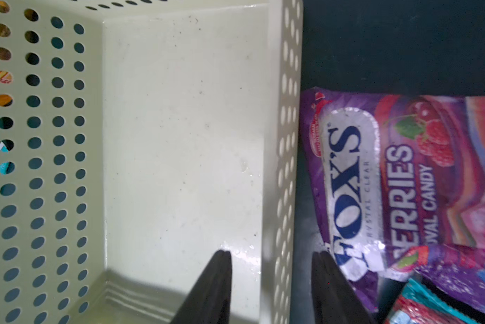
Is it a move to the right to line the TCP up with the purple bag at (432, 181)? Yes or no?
yes
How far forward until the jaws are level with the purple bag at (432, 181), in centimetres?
Around 2.9 centimetres to go.
